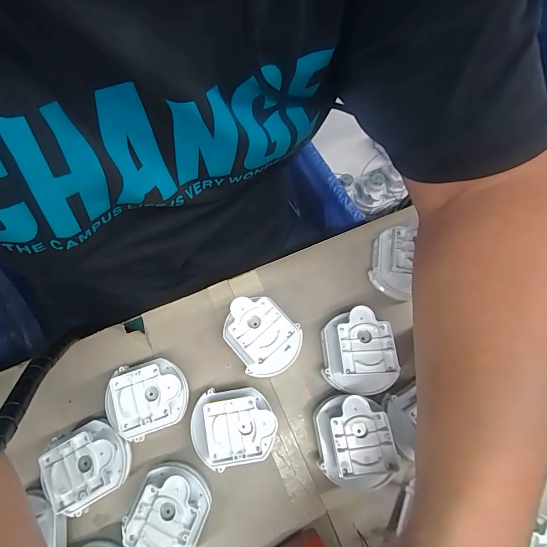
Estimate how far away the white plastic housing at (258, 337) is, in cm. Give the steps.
Edge pixels: (262, 296), (262, 378)
Actual span ~ 7.5 cm
Apparent span = 378 - 296 = 82 px
Focal length ~ 350 px
Distance from the camera = focal length * actual span / apparent span = 350 * 7.5 / 82 = 32.0 cm
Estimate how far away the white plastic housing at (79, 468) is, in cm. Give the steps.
Edge pixels: (46, 496), (125, 440)
Actual span ~ 8.2 cm
Apparent span = sqrt((125 - 46)**2 + (496 - 440)**2) = 97 px
Distance from the camera = focal length * actual span / apparent span = 350 * 8.2 / 97 = 29.6 cm
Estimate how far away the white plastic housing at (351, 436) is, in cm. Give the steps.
Edge pixels: (356, 394), (356, 490)
Actual span ~ 7.9 cm
Apparent span = 490 - 394 = 96 px
Distance from the camera = focal length * actual span / apparent span = 350 * 7.9 / 96 = 28.8 cm
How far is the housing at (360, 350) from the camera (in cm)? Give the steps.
Edge pixels: (362, 305), (362, 396)
Actual span ~ 8.1 cm
Apparent span = 396 - 305 = 91 px
Distance from the camera = focal length * actual span / apparent span = 350 * 8.1 / 91 = 31.2 cm
